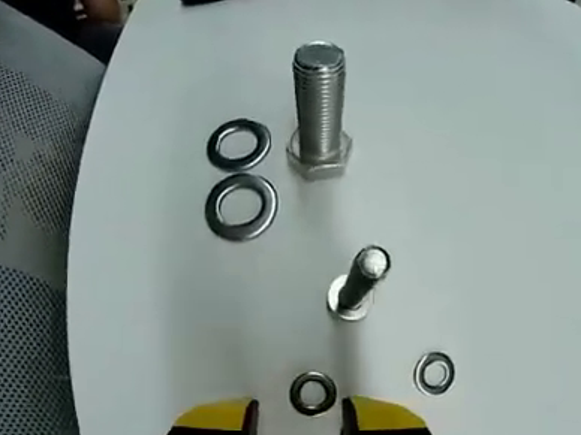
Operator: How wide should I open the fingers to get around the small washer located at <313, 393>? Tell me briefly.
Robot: Close to 20 millimetres.
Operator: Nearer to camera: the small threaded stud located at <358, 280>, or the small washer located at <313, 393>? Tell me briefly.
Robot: I'd say the small threaded stud.
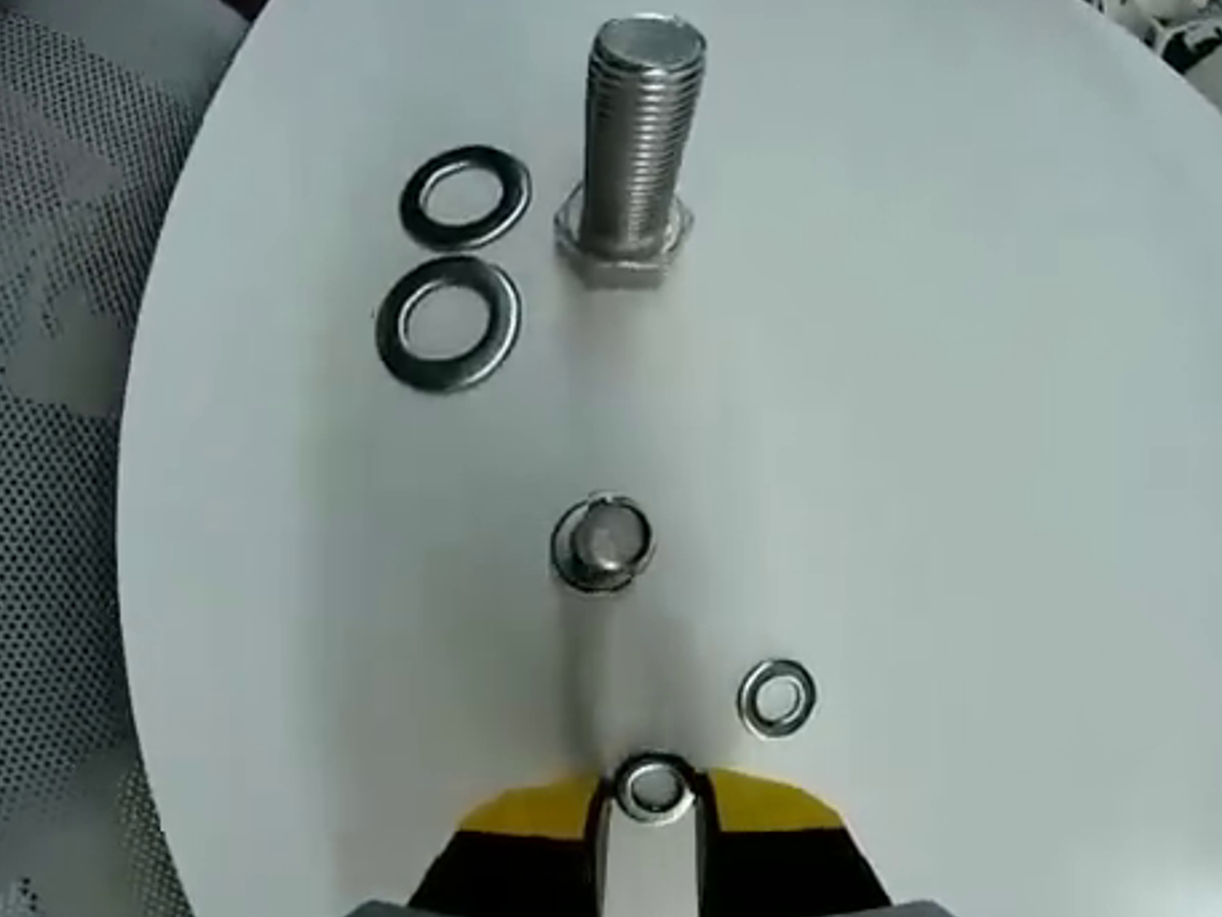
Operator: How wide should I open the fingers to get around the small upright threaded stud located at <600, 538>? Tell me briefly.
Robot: Close to 23 millimetres.
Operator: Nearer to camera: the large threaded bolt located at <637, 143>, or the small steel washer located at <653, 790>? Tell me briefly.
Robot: I'd say the large threaded bolt.
